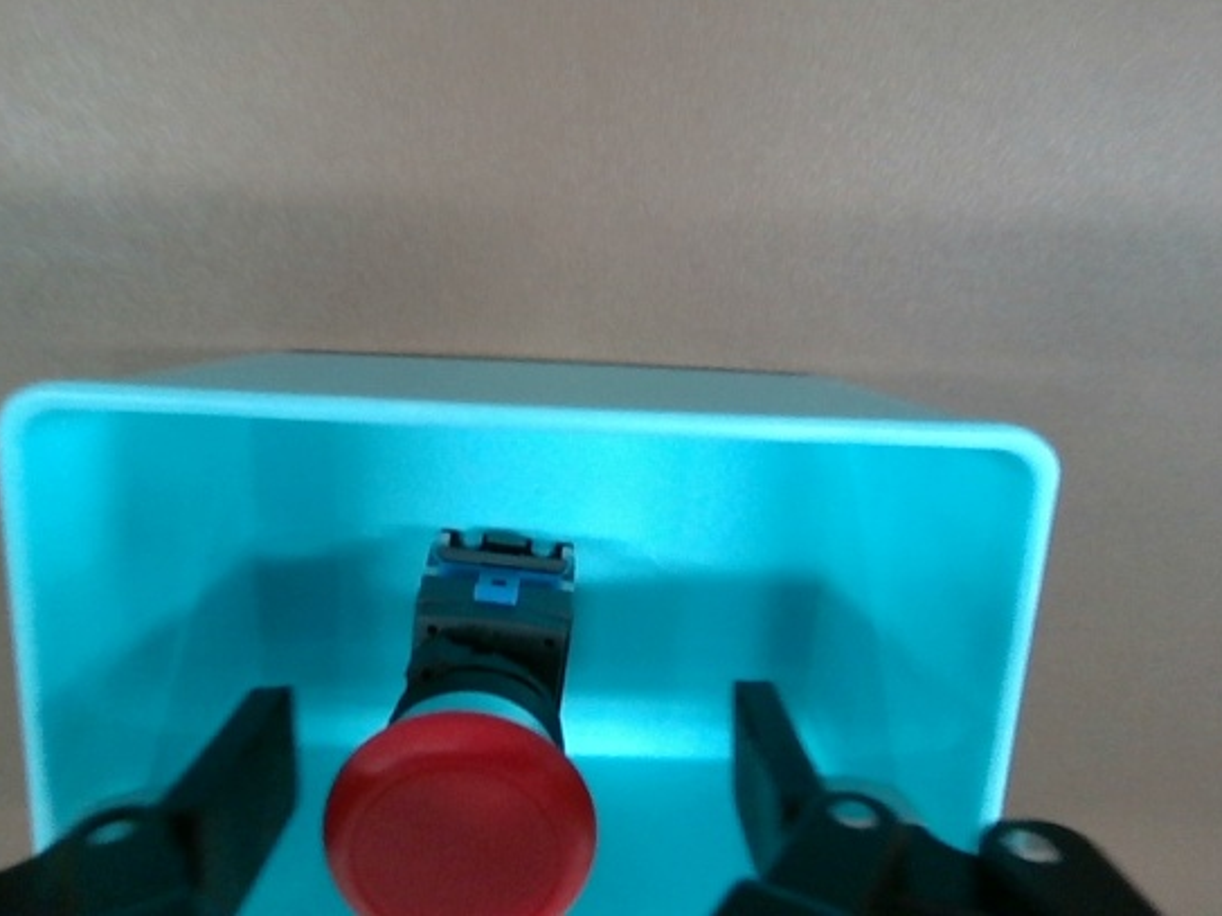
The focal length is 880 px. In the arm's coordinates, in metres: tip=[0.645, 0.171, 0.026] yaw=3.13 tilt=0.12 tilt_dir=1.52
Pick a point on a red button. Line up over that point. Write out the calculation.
Red button: at (460, 838)
Spot straight below the gripper: (517, 715)
Offset right in the picture ≈ -0.004 m
Offset up in the picture ≈ 0.011 m, ignoring height (the point only appears below the landing spot because of the viewpoint)
Picture right, in the arm's axes = (cos(yaw), sin(yaw)) = (cos(3.13), sin(3.13)) = (-1.000, 0.012)
Picture up, in the arm's axes = (-sin(yaw), cos(yaw)) = (-0.012, -1.000)
Move = offset right × picture right + offset up × picture up = -0.004 × (-1.000, 0.012) + 0.011 × (-0.012, -1.000) = (0.004, -0.011) m
New position = tip + move = (0.645, 0.171) + (0.004, -0.011) = (0.649, 0.160) m
Distance to move = √(0.004² + (-0.011)²) = 0.012 m
Lined up before the move (within 0.02 m)? 0.012 < 0.02, so yes
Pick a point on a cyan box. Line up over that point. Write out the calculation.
Cyan box: at (93, 579)
Spot straight below the gripper: (517, 715)
Offset right in the picture ≈ -0.061 m
Offset up in the picture ≈ 0.039 m
Picture right, in the arm's axes = (cos(yaw), sin(yaw)) = (cos(3.13), sin(3.13)) = (-1.000, 0.012)
Picture up, in the arm's axes = (-sin(yaw), cos(yaw)) = (-0.012, -1.000)
Move = offset right × picture right + offset up × picture up = -0.061 × (-1.000, 0.012) + 0.039 × (-0.012, -1.000) = (0.061, -0.040) m
New position = tip + move = (0.645, 0.171) + (0.061, -0.040) = (0.706, 0.131) m
Distance to move = √(0.061² + (-0.040)²) = 0.073 m
Lined up before the move (within 0.02 m)? 0.073 ≥ 0.02, so no
